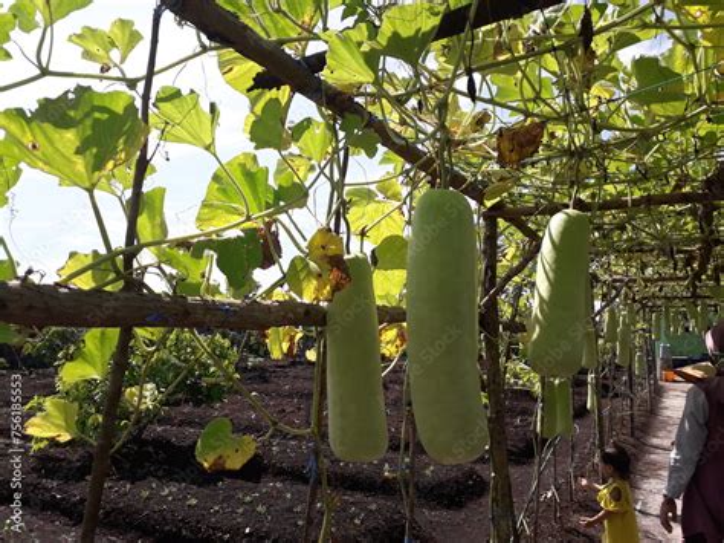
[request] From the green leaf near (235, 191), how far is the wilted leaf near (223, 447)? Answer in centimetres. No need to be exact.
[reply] 50 centimetres
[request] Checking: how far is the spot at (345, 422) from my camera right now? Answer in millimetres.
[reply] 1831 millimetres
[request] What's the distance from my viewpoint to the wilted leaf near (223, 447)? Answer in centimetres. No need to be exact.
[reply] 199 centimetres
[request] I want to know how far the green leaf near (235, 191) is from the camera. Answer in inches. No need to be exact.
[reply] 75 inches
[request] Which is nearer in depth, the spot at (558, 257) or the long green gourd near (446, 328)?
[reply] the long green gourd near (446, 328)
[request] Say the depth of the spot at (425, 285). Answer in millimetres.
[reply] 1727 millimetres
